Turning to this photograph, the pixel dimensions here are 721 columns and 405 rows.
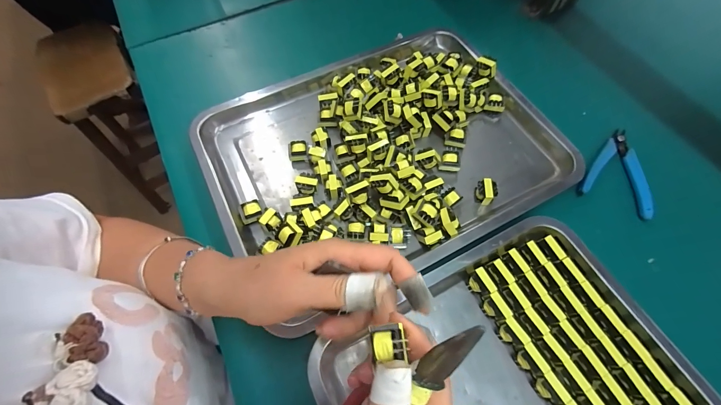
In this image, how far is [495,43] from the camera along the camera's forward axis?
1.853ft

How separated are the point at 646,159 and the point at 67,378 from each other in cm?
64.7

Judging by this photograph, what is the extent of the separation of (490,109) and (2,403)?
0.471 m

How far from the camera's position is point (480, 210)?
13.89 inches

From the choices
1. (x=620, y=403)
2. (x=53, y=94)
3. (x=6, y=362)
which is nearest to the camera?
(x=6, y=362)

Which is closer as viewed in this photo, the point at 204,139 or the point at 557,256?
the point at 557,256

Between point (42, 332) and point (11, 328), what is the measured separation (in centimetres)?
1.3

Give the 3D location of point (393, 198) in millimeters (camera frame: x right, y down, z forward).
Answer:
(33, -5, 316)

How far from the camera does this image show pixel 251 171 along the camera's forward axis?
36.9 cm

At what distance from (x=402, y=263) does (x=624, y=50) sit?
1.640 feet

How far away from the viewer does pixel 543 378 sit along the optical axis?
267 mm

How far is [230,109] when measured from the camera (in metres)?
0.391

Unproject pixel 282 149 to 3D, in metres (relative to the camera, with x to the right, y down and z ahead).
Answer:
(-0.096, -0.066, 0.388)

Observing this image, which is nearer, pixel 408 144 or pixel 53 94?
pixel 408 144

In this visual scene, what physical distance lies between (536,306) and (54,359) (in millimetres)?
349

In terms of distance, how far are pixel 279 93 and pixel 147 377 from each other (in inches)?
13.05

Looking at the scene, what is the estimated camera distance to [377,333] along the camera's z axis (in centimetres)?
18.0

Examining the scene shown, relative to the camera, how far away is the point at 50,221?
25.0cm

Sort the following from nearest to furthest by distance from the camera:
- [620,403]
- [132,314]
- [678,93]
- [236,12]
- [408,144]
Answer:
[132,314], [620,403], [408,144], [678,93], [236,12]

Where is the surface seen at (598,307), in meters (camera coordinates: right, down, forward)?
(0.217, 0.096, 0.287)

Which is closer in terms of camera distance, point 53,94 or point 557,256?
point 557,256

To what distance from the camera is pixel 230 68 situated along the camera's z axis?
0.469 meters

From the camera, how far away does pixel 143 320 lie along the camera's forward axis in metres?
0.223
